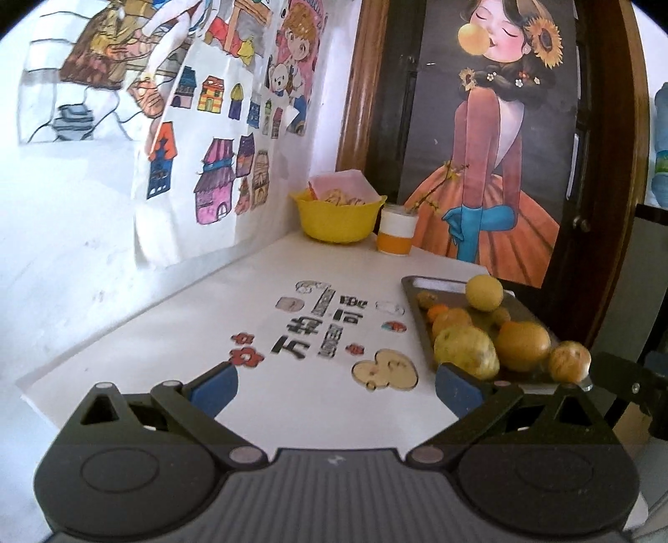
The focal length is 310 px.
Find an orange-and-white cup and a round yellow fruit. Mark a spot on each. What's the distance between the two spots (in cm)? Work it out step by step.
Orange-and-white cup: at (397, 234), depth ≈ 64.3 cm
Round yellow fruit: at (484, 293), depth ≈ 41.3 cm
Difference in the image plane ≈ 14.9 cm
Depth difference = 64.3 - 41.3 = 23.0 cm
Distance = sqrt(difference in the image plane^2 + depth difference^2) = sqrt(14.9^2 + 23.0^2) = 27.4 cm
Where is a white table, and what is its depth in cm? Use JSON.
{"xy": [234, 318], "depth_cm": 31.6}
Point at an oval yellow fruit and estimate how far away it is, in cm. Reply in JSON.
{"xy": [524, 345], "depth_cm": 26.5}
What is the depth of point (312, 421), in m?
0.20
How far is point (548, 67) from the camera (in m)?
0.67
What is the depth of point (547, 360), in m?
0.27
